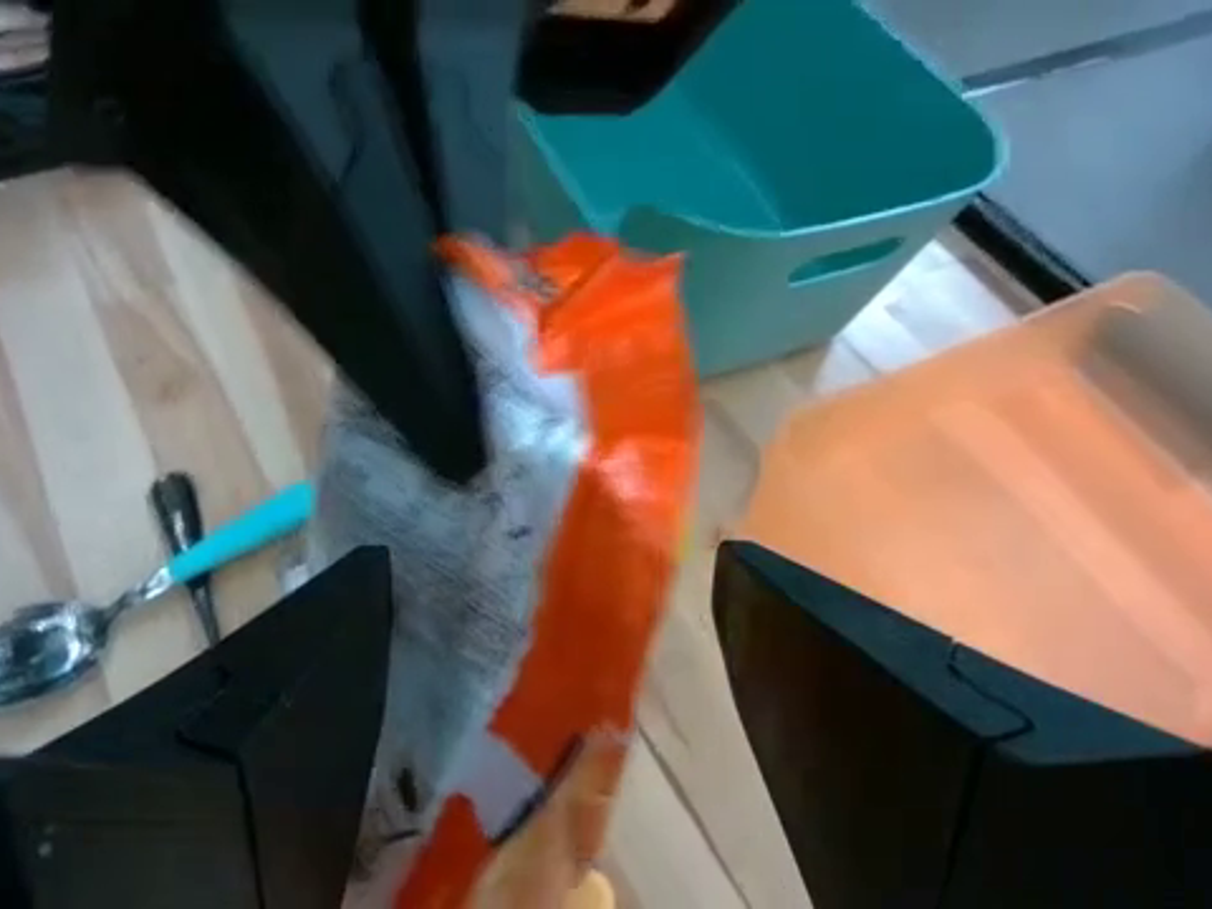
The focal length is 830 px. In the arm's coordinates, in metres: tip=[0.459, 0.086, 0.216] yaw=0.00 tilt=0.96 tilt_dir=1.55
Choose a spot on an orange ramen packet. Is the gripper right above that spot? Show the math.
Orange ramen packet: pixel (534, 551)
Spot straight below the gripper: (573, 591)
Error right in the image ~ -0.006 m
Error up in the image ~ -0.005 m (measured in the arm's xy plane; from this camera angle, the point appears above the landing spot)
Image right, in the arm's axes = (cos(yaw), sin(yaw)) = (cos(0.00), sin(0.00)) = (1.000, 0.000)
Image up, in the arm's axes = (-sin(yaw), cos(yaw)) = (0.000, 1.000)
Move = error right * image right + error up * image up = -0.006 * (1.000, 0.000) + (-0.005) * (0.000, 1.000) = (-0.006, -0.005) m
Target = tip + move = (0.459, 0.086) + (-0.006, -0.005) = (0.453, 0.081) m
Length of the move = sqrt((-0.006)**2 + (-0.005)**2) = 0.008 m
Lined up (within 0.02 m)? 0.008 < 0.02, so yes
